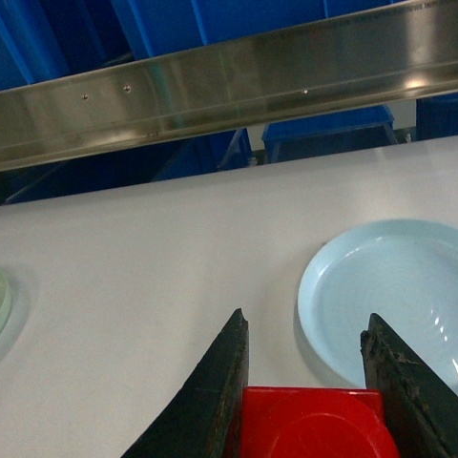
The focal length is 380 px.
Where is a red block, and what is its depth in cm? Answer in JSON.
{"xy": [311, 424], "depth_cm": 6.9}
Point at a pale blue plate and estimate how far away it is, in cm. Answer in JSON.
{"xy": [417, 295], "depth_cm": 33.6}
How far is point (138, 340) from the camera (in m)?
0.374
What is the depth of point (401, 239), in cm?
38.4
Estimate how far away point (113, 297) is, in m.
0.425
